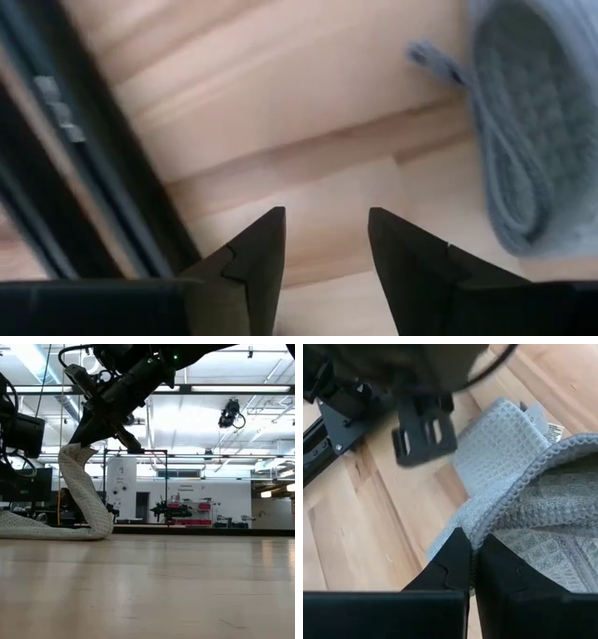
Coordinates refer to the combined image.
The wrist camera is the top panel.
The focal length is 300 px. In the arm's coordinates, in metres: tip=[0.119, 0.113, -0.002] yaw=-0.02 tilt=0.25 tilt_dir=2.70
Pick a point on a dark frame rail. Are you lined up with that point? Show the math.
Dark frame rail: at (56, 178)
Spot straight below the gripper: (335, 206)
Error right in the image ≈ -0.142 m
Error up in the image ≈ 0.004 m
Image right, in the arm's axes = (cos(yaw), sin(yaw)) = (cos(-0.02), sin(-0.02)) = (1.000, -0.020)
Image up, in the arm's axes = (-sin(yaw), cos(yaw)) = (0.020, 1.000)
Move = error right × image right + error up × image up = -0.142 × (1.000, -0.020) + 0.004 × (0.020, 1.000) = (-0.142, 0.007) m
New position = tip + move = (0.119, 0.113) + (-0.142, 0.007) = (-0.023, 0.120) m
Length of the move = √((-0.142)² + 0.007²) = 0.142 m
Lined up (within 0.02 m)? 0.142 ≥ 0.02, so no
